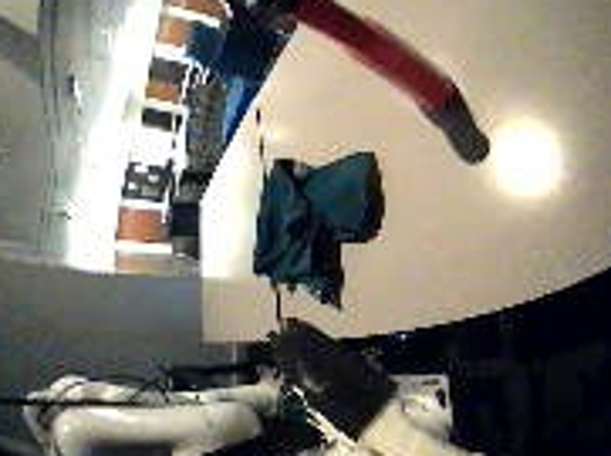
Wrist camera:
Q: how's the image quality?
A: Blurry and low-res, with a bright glare spot
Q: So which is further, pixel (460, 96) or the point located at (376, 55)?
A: Pixel (460, 96) is further.
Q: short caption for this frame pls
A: Crumpled teal cloth on a pale robot workspace table
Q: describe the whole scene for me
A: A crumpled dark teal cloth sits on a pale tabletop, with a red, dark-tipped arm-like shape reaching in from the top. White and black robot hardware with cables runs along the bottom. Shelving with orange-brown and dark compartments shows at the upper left.
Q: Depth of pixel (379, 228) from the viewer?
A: Depth: 381 millimeters.
